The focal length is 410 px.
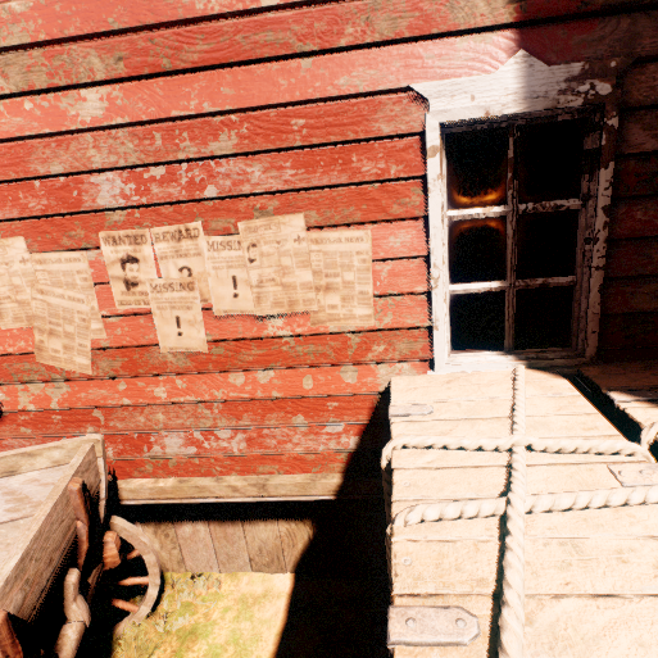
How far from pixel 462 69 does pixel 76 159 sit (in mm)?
2184

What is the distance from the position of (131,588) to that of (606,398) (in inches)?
149

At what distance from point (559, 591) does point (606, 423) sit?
38.4 inches

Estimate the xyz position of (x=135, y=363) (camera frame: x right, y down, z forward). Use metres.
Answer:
(-1.28, 0.24, 2.83)

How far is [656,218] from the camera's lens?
212 cm

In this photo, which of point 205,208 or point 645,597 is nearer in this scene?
point 645,597

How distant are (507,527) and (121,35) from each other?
289 cm

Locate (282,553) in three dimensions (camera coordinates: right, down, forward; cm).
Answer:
(-36, 181, 329)

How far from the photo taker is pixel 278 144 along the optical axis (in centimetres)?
229

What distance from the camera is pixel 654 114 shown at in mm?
1998

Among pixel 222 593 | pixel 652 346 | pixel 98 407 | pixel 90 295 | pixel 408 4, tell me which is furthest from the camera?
pixel 222 593

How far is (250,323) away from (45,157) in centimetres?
149

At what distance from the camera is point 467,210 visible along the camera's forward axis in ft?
7.54

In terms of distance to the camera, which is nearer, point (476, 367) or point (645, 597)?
point (645, 597)

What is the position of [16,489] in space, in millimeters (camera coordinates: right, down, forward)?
(-1805, 934, 2477)

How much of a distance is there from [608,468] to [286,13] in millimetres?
2534

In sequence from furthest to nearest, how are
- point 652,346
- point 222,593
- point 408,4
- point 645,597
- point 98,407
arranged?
point 222,593 > point 98,407 > point 652,346 > point 408,4 > point 645,597

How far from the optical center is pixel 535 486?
142cm

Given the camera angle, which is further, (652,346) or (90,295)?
(90,295)

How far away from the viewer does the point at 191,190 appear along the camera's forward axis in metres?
2.44

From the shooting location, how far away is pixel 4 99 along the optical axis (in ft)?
8.06

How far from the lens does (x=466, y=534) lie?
49.6 inches

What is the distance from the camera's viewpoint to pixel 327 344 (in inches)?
102
